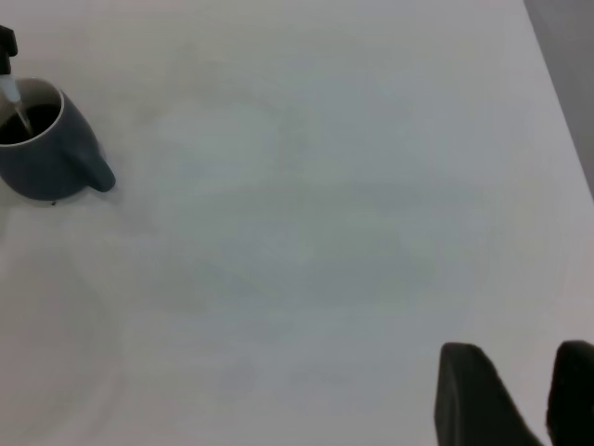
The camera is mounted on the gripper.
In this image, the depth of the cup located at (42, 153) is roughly 0.494 metres.
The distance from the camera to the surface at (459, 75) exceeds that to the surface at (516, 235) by 0.096 metres.
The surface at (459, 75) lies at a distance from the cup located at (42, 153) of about 0.435 metres.
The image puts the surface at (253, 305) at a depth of 0.497 metres.
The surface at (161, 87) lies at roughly 0.618 metres from the camera.
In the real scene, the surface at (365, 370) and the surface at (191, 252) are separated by 0.188 metres, point to point.
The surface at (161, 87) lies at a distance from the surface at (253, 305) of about 0.274 metres.
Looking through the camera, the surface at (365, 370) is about 0.469 metres away.
